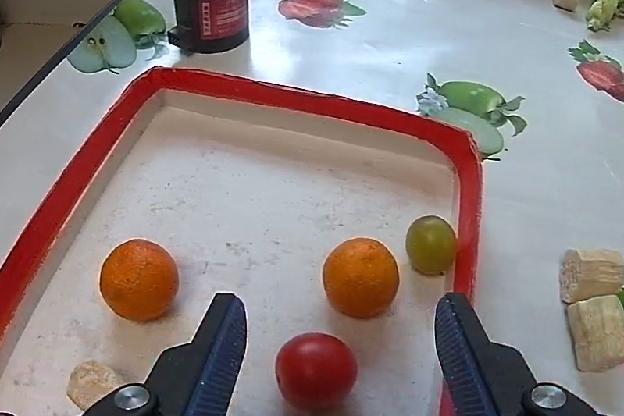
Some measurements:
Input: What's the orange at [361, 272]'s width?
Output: Best guess: 33 mm.
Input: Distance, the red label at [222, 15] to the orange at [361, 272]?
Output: Roughly 220 mm.
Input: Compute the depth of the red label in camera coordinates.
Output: About 323 mm from the camera.
